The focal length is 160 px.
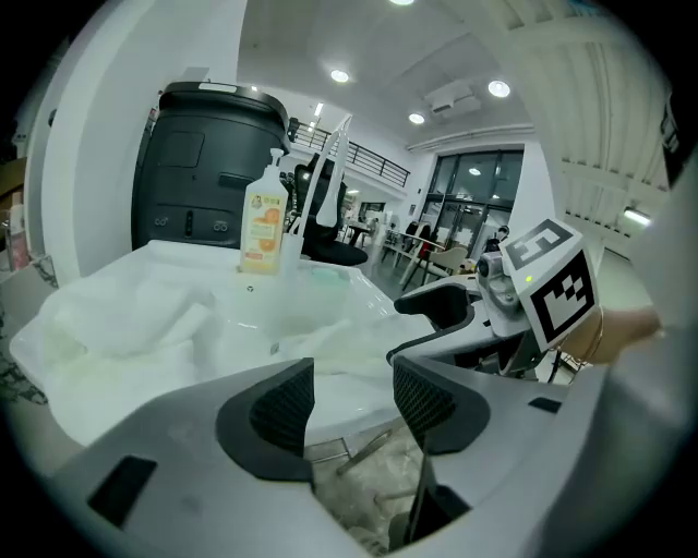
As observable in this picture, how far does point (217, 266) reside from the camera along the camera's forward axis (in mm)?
360

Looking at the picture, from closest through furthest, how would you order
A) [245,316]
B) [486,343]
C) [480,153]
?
[486,343] < [245,316] < [480,153]

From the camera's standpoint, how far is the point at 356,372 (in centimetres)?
19.6

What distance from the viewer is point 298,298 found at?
42.7 cm

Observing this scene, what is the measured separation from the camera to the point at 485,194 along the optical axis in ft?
12.576

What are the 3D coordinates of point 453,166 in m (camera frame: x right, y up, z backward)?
(3.552, 4.012, -4.661)

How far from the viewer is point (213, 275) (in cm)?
34.3

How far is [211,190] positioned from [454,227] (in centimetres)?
597.5

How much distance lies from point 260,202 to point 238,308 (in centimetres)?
26.0

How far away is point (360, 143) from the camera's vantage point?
4.912 meters

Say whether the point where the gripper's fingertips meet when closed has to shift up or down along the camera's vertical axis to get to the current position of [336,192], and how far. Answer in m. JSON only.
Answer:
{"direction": "up", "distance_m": 0.177}

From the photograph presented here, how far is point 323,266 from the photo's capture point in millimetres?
510

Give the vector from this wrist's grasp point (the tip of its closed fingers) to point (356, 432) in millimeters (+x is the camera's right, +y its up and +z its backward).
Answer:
(-5, -119, -35)

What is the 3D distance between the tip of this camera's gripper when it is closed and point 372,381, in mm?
110

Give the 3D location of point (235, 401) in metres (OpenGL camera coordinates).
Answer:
(-0.042, -0.044, -0.043)

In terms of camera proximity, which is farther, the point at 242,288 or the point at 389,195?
the point at 389,195

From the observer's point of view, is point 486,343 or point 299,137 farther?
point 299,137

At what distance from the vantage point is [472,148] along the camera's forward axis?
371.7cm

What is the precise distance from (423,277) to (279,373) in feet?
6.491

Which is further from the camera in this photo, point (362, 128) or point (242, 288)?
point (362, 128)

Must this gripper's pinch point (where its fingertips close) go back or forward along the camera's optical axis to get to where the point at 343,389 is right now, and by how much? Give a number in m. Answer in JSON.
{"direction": "forward", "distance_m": 0.057}

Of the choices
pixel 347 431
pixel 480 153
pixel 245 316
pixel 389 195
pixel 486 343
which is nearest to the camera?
pixel 486 343

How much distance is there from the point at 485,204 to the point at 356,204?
4.486 meters

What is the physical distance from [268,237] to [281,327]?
0.747 feet

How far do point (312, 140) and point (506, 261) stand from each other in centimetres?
643.9

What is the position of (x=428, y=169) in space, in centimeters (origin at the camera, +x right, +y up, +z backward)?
(282.4, 413.4, -524.5)

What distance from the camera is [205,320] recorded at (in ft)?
0.763
